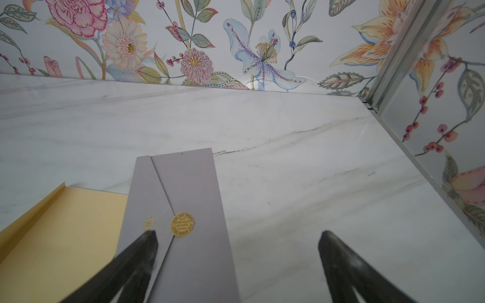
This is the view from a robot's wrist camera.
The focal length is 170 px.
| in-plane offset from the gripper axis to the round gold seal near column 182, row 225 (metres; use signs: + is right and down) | [-0.061, 0.069] |
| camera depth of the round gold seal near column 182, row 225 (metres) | 0.187 |
